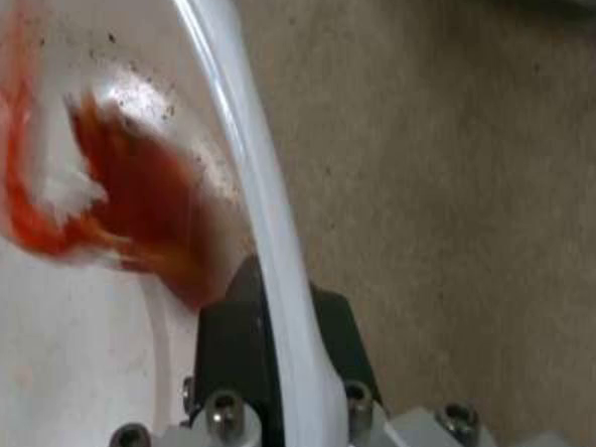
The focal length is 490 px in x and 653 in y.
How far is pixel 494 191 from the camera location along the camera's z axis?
0.663 meters

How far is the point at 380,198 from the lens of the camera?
71.0 centimetres

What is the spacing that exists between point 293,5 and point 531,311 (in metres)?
0.454

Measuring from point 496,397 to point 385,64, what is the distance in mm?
359

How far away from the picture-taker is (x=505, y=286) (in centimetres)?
65.6

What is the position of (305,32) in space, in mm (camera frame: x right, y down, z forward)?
(9, -214, 752)

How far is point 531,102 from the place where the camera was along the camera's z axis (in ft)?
2.136

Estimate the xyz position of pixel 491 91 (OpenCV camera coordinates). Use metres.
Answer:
(0.241, -0.125, 0.666)

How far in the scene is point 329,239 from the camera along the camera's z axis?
2.417 ft

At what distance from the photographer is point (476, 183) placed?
66.9cm

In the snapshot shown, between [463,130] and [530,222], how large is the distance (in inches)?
4.62

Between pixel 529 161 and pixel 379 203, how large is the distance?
18.4cm

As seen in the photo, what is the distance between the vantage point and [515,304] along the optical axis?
651 mm

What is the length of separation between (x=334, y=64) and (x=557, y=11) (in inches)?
10.72

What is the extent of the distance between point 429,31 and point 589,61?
7.18 inches

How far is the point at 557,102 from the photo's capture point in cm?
64.2

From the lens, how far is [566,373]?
633 millimetres

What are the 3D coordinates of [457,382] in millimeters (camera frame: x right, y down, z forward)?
(205, 156, 672)
